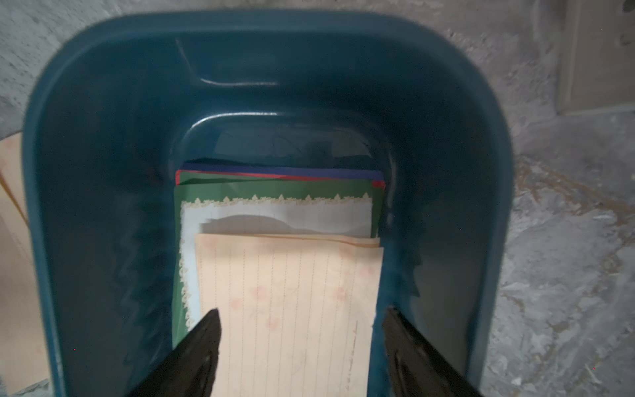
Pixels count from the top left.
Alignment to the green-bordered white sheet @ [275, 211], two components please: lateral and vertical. left: 17 millimetres / up: 28 millimetres
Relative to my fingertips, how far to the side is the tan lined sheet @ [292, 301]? left: 8 millimetres
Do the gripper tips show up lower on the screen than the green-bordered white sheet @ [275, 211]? yes
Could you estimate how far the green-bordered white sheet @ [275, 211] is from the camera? around 118 millimetres
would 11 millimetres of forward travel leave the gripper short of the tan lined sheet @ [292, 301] yes
